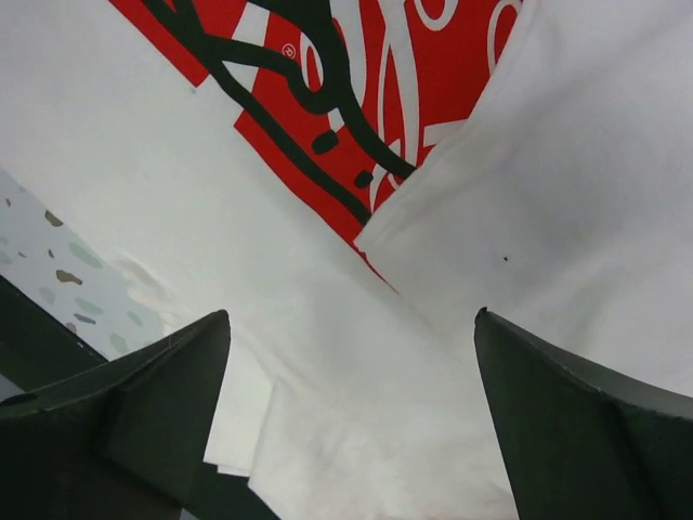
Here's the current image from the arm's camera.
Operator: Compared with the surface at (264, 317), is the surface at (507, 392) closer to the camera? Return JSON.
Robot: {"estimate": true}
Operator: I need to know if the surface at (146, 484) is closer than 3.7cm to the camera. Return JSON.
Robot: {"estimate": false}
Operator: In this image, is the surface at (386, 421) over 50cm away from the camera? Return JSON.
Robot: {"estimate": false}
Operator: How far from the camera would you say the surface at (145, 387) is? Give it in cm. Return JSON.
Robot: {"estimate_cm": 8.8}
